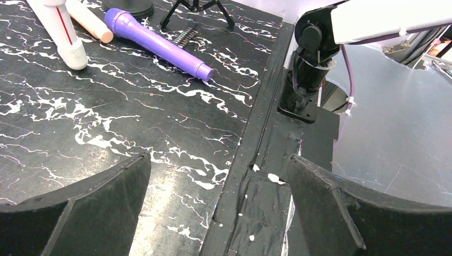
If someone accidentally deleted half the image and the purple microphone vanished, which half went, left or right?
left
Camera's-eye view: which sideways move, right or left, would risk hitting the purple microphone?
left
